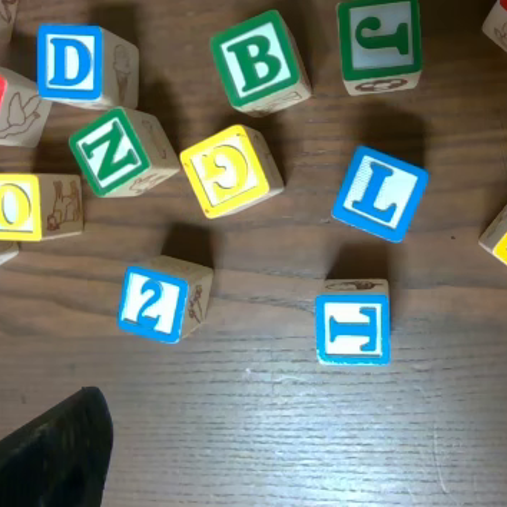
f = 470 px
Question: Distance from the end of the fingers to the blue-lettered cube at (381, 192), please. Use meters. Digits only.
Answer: 0.106

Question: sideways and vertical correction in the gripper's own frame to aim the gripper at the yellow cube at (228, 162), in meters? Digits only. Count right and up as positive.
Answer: -0.035, 0.024

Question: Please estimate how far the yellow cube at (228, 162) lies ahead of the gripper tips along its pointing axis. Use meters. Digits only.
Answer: 0.114

